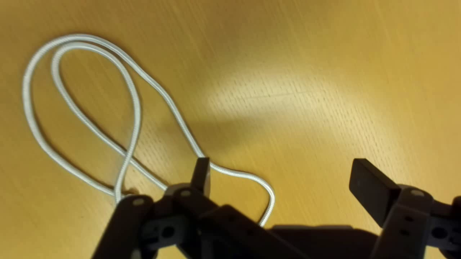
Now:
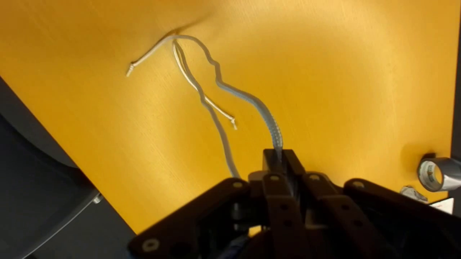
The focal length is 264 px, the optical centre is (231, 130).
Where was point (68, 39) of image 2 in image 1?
out of view
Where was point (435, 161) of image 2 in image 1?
out of view
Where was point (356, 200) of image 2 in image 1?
on the gripper
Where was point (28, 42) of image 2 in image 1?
out of view
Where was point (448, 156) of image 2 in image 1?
out of view
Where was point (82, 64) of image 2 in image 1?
out of view
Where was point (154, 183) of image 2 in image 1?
out of view
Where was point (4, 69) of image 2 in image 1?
out of view
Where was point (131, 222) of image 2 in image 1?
out of view
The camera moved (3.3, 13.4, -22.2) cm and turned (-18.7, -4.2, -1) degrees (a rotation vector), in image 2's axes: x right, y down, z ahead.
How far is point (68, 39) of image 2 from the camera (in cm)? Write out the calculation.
Same point in image 1: out of view, so can't triangulate
Estimated depth ≈ 50.3 cm
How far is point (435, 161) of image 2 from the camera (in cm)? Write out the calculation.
Same point in image 1: out of view, so can't triangulate
Estimated depth ≈ 72.4 cm
